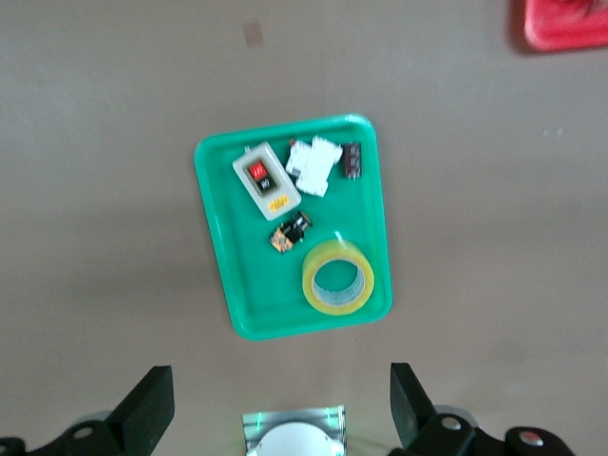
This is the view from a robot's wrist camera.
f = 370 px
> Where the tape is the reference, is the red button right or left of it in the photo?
left
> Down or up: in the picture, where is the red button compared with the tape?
up
